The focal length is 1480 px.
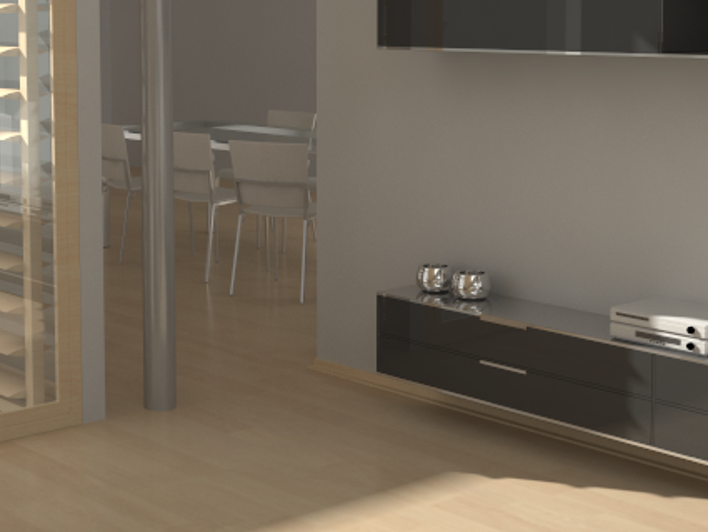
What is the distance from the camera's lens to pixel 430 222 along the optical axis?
5.66 meters

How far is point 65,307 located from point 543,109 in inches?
72.0

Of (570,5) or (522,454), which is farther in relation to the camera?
(522,454)

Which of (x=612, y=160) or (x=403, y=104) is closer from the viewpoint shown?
(x=612, y=160)

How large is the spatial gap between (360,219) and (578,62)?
1.24 metres

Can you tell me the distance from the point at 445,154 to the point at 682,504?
1.58m

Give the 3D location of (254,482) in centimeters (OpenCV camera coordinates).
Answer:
(-32, 69, 478)

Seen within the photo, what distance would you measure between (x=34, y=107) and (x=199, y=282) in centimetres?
306

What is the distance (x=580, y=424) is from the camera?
4887 millimetres

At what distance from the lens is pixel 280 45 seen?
467 inches

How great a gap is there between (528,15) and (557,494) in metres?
1.51

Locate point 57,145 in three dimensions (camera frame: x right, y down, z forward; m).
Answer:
(-1.05, -0.42, 5.14)

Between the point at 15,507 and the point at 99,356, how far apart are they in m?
0.98

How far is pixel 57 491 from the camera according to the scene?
4660 mm

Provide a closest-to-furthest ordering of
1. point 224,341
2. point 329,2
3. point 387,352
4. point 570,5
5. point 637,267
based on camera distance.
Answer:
1. point 570,5
2. point 637,267
3. point 387,352
4. point 329,2
5. point 224,341

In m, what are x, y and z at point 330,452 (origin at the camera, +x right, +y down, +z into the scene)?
(-0.08, 0.63, 5.11)

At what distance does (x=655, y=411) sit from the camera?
4673 mm

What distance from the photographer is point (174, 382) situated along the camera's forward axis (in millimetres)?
5583

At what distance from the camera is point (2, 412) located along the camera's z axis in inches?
202

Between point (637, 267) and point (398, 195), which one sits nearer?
point (637, 267)

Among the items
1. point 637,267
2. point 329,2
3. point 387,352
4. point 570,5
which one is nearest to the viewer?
point 570,5

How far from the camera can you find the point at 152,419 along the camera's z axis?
546 cm

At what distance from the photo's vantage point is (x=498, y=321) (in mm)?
5083
